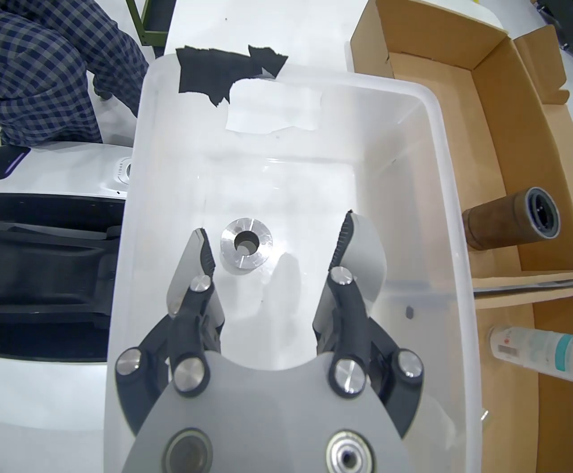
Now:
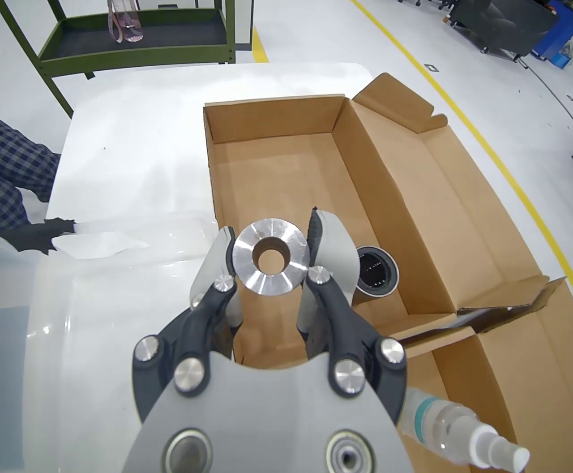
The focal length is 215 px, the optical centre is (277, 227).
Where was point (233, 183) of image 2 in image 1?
hidden
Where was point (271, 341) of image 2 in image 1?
hidden
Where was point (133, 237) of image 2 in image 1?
[323, 110]
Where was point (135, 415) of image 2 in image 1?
[272, 309]
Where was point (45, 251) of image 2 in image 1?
[218, 101]
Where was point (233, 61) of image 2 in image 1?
out of view
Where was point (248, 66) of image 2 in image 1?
out of view
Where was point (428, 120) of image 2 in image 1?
[554, 92]
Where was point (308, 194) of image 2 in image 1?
[448, 128]
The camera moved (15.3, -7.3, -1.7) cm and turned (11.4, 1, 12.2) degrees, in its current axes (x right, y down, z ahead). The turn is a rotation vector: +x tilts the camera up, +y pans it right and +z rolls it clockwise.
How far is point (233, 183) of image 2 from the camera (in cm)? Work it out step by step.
In image 1: hidden, so can't triangulate
Depth ~ 31.4 cm
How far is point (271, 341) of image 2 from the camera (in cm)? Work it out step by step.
In image 1: hidden, so can't triangulate
Depth ~ 23.3 cm
